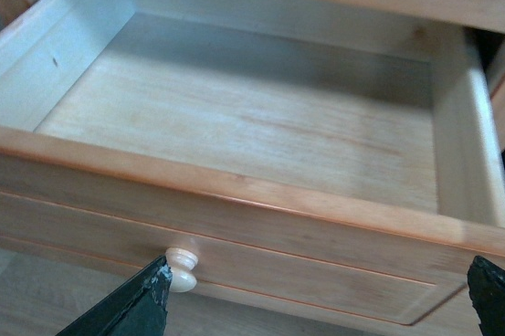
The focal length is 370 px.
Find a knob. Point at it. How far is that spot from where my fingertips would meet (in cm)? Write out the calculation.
Where the fingertips would meet: pixel (311, 265), depth ~ 10.0 cm
Knob: pixel (182, 260), depth ~ 19.7 cm
Forward = object depth - fingertip depth = 19.7 - 10.0 = 9.7 cm
Right of the fingertips ~ -6.2 cm
Down from the fingertips ~ 1.9 cm
Total distance = sqrt(forward**2 + right**2 + down**2) = sqrt(9.7**2 + (-6.2)**2 + 1.9**2) = 11.7 cm
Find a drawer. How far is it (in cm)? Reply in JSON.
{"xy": [310, 138], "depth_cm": 31.6}
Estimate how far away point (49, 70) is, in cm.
30.0
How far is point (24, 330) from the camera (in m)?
0.49
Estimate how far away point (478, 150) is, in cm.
23.2
